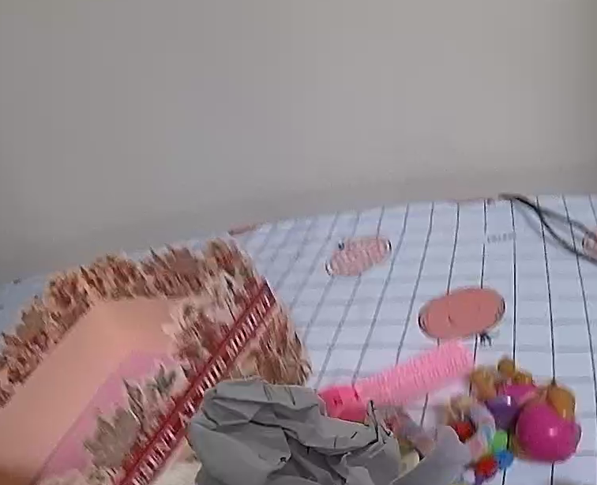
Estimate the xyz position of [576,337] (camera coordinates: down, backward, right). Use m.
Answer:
(0.056, -0.306, 0.201)

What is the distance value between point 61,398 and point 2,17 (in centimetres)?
63.2

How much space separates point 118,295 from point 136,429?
22.7 centimetres

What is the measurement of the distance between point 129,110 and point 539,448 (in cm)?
64.9

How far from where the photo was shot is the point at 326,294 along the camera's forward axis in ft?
1.489

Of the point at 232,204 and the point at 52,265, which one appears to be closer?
the point at 232,204

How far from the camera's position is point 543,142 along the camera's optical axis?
18.83 inches

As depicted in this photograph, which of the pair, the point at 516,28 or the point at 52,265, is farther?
the point at 52,265

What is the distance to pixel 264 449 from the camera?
0.100 metres

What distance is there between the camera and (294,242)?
565 mm

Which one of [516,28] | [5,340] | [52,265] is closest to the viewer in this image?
[5,340]

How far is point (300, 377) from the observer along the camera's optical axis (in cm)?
35.4

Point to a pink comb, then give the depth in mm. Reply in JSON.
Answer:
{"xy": [405, 374], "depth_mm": 303}

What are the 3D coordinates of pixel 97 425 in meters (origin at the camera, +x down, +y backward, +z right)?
(0.085, -0.210, -0.099)

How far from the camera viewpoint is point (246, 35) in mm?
543

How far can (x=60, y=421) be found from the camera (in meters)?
0.402

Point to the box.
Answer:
[122,380]

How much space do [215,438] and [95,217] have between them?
31.06 inches

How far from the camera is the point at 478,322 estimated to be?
0.352 m

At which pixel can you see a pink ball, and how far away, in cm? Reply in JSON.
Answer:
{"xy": [525, 426], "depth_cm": 22.7}
